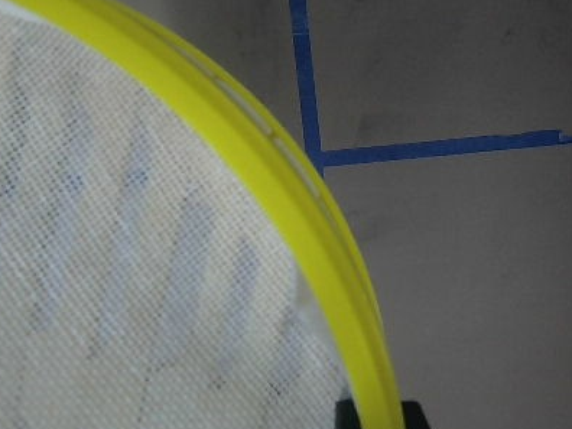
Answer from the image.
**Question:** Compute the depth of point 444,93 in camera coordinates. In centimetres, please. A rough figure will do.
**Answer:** 40 cm

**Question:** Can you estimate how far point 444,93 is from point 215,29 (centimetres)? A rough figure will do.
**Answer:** 14 cm

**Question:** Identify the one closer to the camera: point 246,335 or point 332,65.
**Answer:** point 246,335

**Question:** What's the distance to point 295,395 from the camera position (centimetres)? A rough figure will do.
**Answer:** 16 cm

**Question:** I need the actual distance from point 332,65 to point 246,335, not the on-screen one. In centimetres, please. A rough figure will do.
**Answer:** 27 cm

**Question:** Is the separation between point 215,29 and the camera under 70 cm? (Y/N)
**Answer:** Y

